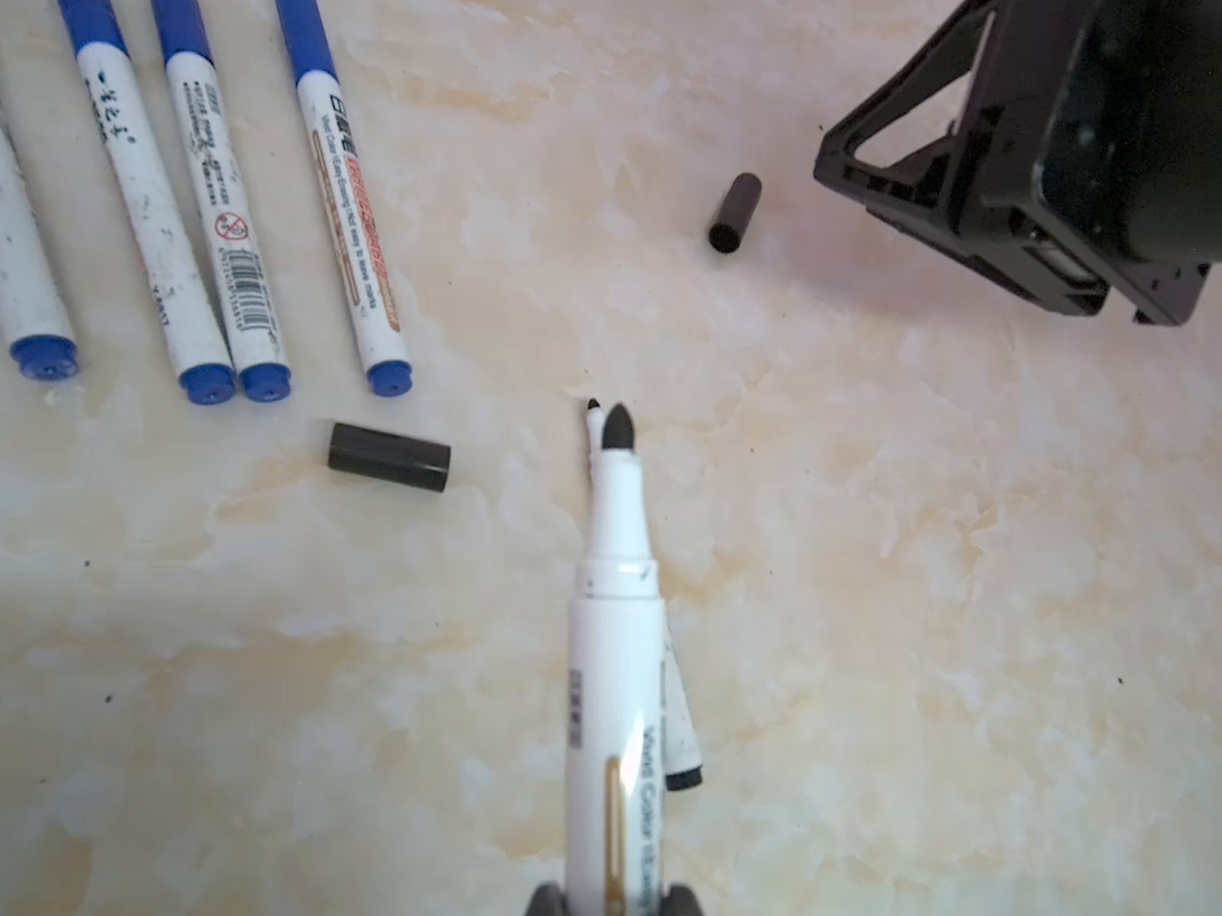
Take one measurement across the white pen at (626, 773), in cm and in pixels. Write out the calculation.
Real size ≈ 1.2 cm
Opposite edges: (567, 773), (660, 774)
Size in the image = √((660 − 567)² + (774 − 773)²) = 93 px
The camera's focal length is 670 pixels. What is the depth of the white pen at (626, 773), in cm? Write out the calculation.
Depth = focal length × real size / size in the image = 670 × 1.2 / 93 = 8.6 cm
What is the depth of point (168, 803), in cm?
16.5
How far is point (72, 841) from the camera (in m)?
0.156
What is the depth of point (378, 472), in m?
0.198
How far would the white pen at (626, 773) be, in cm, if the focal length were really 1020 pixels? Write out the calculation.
Depth = focal length × real size / size in the image = 1020 × 1.2 / 93 = 13.2 cm
